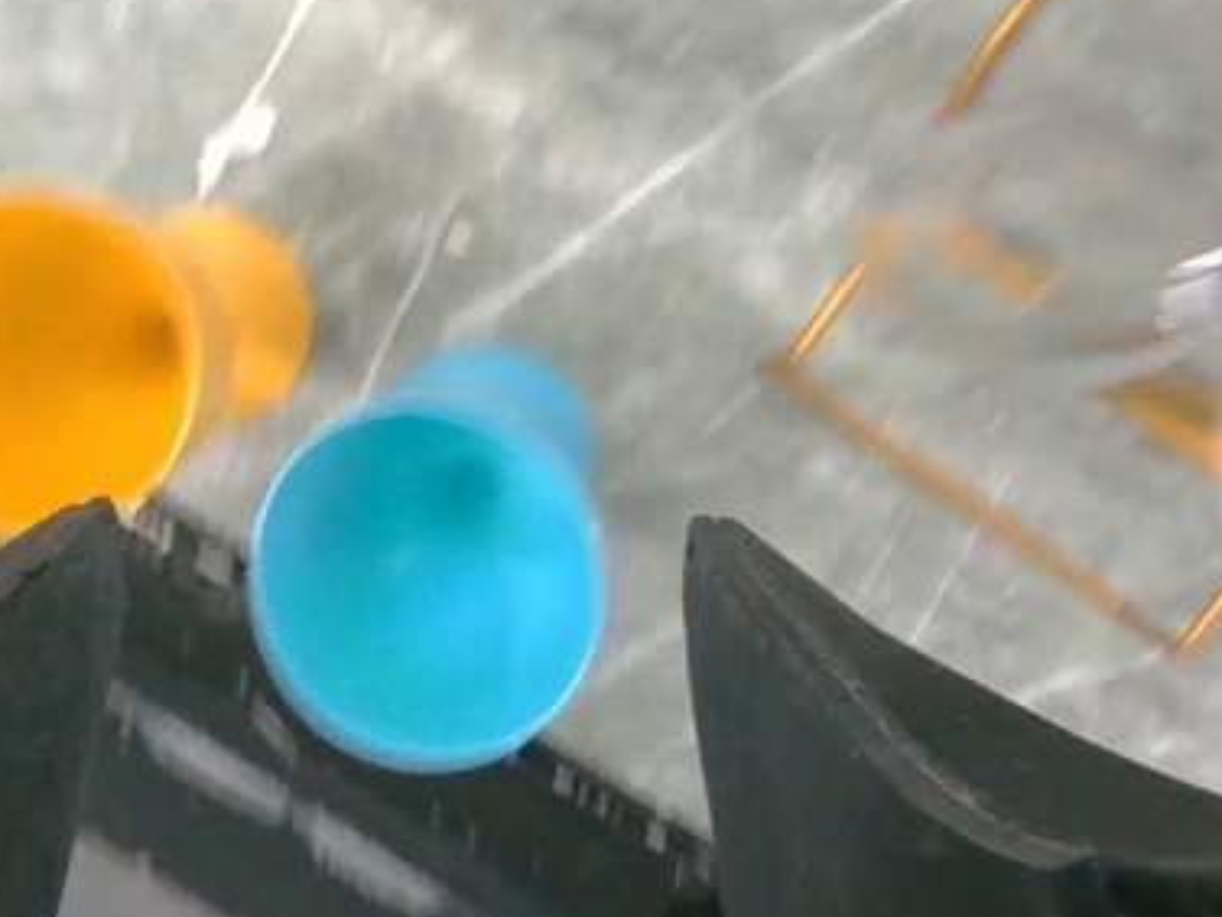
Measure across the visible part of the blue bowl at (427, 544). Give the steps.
Real size ~ 8.9 cm
Edge pixels: (402, 386), (453, 769)
Size in pixels = sqrt((453 - 402)**2 + (769 - 386)**2) = 386 px
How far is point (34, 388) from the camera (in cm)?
39.5
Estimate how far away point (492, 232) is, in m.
0.48
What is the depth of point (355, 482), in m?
0.36
